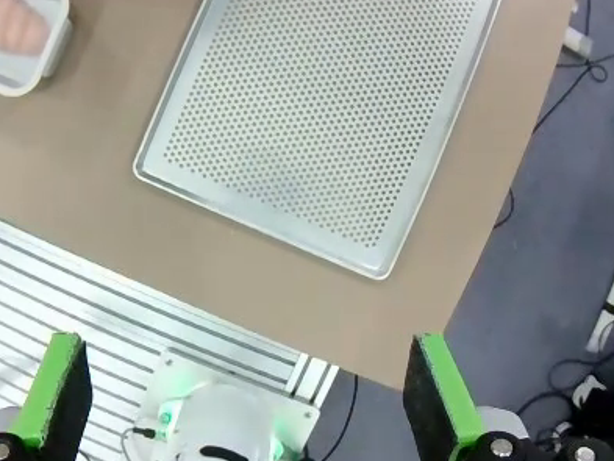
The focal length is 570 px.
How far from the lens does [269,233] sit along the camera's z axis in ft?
2.023

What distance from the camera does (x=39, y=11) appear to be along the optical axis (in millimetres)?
565

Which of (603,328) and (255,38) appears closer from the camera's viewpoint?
(255,38)

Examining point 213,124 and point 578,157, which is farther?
point 578,157

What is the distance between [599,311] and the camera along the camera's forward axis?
161.7 centimetres

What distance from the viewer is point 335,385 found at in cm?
158.1

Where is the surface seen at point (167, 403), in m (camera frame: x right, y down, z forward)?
(-0.192, 0.249, 0.764)

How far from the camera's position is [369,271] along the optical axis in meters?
0.629

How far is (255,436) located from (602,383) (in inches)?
56.53

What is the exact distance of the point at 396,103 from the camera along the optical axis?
2.008 ft

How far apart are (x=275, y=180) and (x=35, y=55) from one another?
311 mm

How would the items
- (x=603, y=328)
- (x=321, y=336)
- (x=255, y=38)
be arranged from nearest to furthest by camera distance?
1. (x=255, y=38)
2. (x=321, y=336)
3. (x=603, y=328)

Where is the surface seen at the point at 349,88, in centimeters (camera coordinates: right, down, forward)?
(4.8, -15.5, 60.6)

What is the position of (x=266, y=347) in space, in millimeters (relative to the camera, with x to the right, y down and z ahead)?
(-55, 166, 788)

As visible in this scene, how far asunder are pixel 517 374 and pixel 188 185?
1.373 m

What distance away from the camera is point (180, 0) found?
579mm

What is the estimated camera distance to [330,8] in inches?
23.30

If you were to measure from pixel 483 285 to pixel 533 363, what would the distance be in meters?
0.321

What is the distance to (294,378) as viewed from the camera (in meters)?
0.796

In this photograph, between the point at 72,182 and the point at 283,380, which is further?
the point at 283,380

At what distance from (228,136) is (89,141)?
0.157m

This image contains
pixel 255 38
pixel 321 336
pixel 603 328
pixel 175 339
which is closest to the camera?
pixel 255 38

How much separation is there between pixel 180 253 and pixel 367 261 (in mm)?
209
